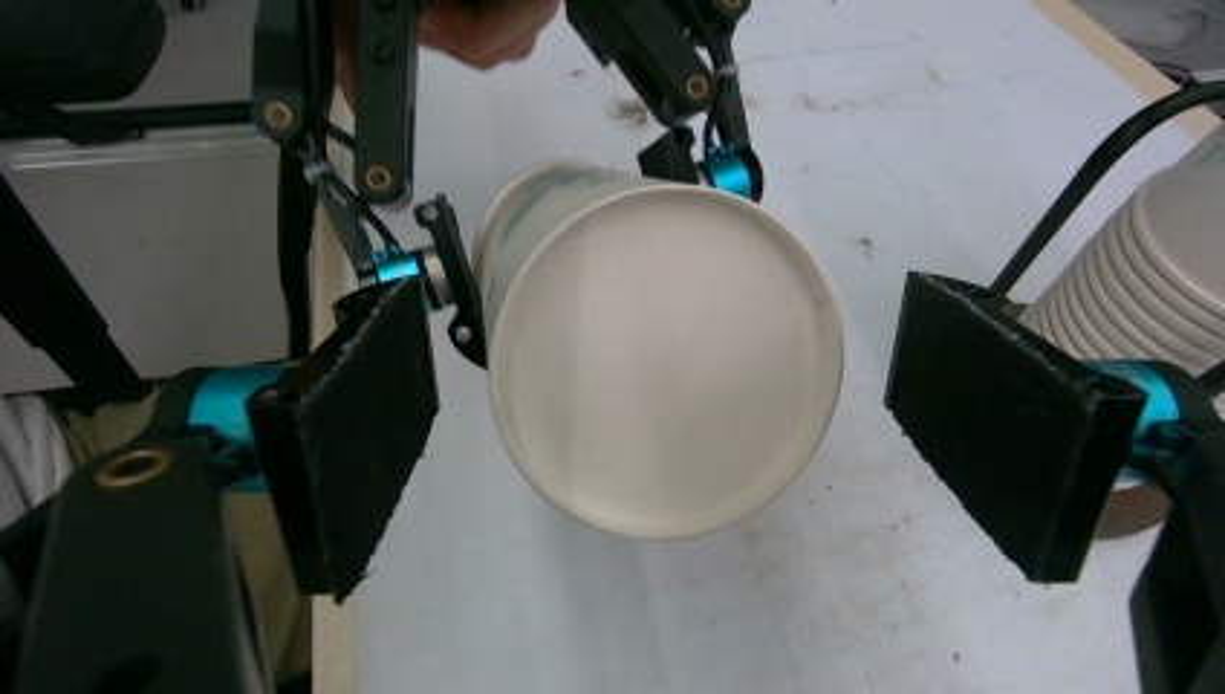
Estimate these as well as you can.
Planning a pinch grasp on the paper cup near (665, 325): how wide is it?
(A) 0.035m
(B) 0.052m
=> B
